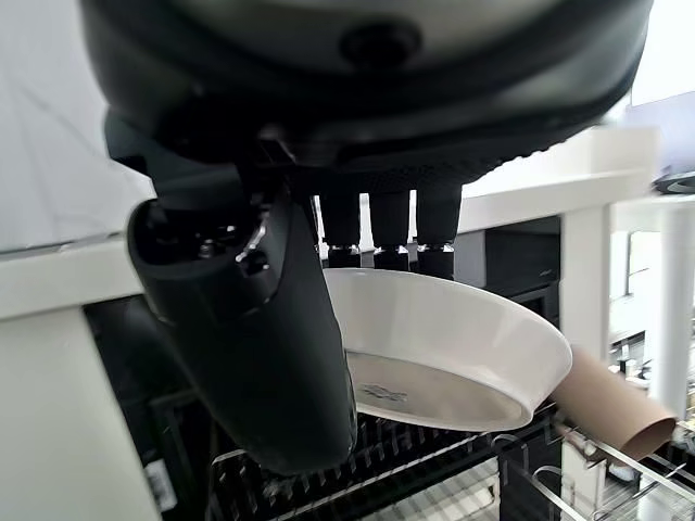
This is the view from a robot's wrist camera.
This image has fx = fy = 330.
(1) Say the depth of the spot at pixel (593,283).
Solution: 20.1 inches.
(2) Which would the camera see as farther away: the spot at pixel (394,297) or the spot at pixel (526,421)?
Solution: The spot at pixel (526,421).
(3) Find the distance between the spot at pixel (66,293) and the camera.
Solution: 9.4 inches.
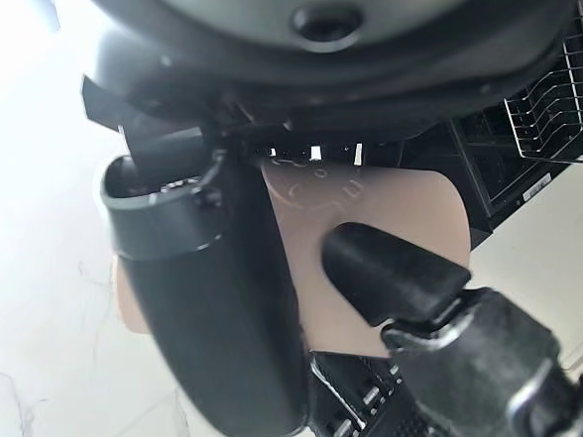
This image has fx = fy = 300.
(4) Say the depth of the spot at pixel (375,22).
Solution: 1.7 inches.
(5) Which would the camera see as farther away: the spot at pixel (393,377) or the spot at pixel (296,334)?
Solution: The spot at pixel (393,377).
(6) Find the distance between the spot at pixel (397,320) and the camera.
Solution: 2.9 inches.
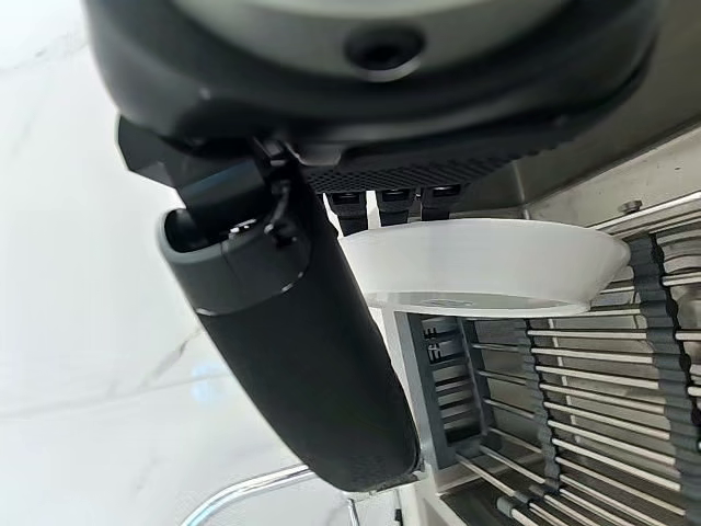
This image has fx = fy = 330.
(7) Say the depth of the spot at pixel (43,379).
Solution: 15.9 inches.
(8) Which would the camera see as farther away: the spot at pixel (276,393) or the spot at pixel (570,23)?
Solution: The spot at pixel (276,393).
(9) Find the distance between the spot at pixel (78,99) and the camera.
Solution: 18.3 inches.
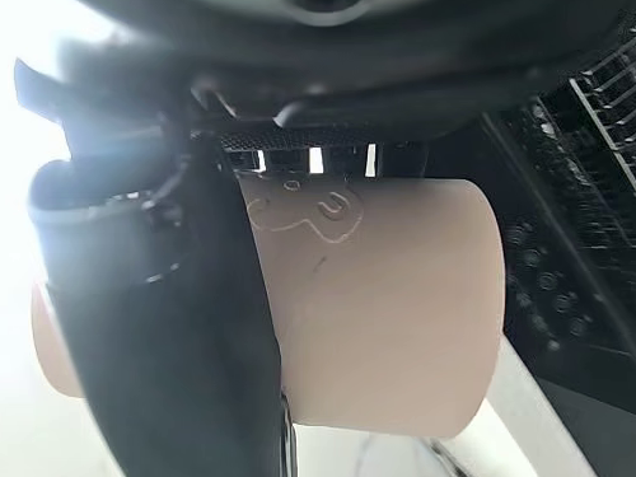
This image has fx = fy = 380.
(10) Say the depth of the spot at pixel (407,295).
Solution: 3.6 inches.
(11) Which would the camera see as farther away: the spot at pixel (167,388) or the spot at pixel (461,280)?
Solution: The spot at pixel (461,280).
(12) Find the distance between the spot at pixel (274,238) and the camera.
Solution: 3.5 inches.
